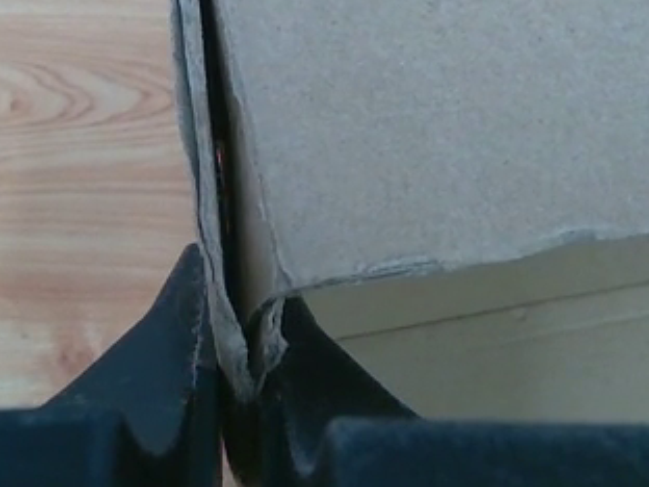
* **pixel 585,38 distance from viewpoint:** 3.7 inches
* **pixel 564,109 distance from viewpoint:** 3.6 inches
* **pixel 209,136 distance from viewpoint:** 3.7 inches
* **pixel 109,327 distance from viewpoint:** 10.1 inches
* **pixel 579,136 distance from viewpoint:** 3.5 inches
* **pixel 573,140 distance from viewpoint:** 3.5 inches
